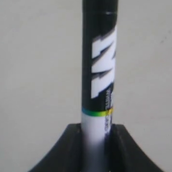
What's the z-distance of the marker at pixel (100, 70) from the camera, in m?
0.091 metres

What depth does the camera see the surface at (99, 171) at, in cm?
10.6 centimetres

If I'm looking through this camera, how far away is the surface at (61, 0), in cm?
24.2 centimetres

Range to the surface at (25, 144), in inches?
13.1 inches

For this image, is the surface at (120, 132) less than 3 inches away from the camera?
no

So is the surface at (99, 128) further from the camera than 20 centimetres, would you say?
no

